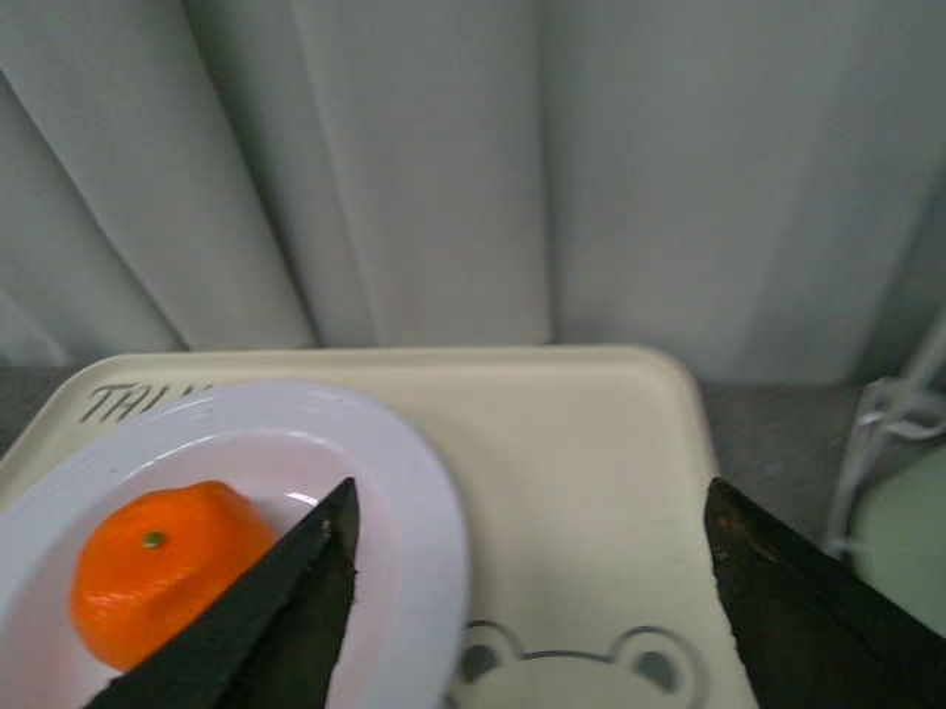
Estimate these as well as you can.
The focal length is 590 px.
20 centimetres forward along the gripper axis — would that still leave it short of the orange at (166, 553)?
no
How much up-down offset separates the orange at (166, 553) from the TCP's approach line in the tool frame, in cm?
9.5 down
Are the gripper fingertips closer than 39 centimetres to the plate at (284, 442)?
yes
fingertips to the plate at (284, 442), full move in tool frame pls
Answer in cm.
10.2 left, 11.0 down, 15.5 forward
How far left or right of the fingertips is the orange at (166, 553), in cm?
11.9 left
